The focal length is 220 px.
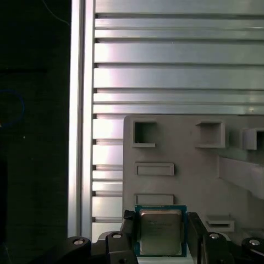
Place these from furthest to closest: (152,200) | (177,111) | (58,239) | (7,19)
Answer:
1. (7,19)
2. (58,239)
3. (177,111)
4. (152,200)

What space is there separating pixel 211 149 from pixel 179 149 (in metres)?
0.050

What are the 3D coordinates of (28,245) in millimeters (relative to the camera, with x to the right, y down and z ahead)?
(-559, 614, 1203)

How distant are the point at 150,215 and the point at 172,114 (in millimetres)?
212

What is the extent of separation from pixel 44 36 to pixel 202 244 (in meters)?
1.393

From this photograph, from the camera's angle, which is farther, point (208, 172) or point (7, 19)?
point (7, 19)

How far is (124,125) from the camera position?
1.104 feet

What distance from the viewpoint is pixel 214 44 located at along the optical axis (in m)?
0.335

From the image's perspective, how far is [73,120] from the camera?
1.130 feet

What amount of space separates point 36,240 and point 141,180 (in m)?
1.147

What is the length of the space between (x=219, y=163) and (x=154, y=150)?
3.88 inches

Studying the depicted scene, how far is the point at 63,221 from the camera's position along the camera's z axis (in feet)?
3.927

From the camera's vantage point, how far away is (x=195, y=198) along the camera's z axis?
1.047ft

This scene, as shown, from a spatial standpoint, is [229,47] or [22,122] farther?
[22,122]

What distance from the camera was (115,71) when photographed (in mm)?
346

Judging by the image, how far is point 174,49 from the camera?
34.0 cm

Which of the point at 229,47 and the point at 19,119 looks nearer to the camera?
the point at 229,47

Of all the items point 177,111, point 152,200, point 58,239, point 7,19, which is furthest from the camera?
point 7,19

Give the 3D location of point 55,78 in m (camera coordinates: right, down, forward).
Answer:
(-0.419, -0.296, 1.237)

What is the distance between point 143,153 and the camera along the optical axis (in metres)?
0.329

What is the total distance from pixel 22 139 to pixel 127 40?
42.99 inches

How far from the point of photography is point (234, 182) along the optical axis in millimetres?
260

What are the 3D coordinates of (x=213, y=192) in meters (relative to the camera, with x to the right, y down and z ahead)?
(0.123, 0.091, 0.317)
